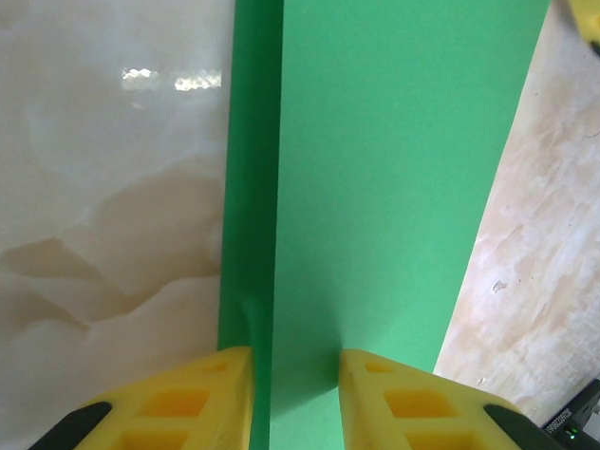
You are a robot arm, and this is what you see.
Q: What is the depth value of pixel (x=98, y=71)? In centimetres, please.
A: 5.8 centimetres
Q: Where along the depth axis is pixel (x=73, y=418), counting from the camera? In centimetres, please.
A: 5.9 centimetres
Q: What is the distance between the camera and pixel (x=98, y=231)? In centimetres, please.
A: 6.7 centimetres
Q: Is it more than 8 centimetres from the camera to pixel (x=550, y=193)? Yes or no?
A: yes
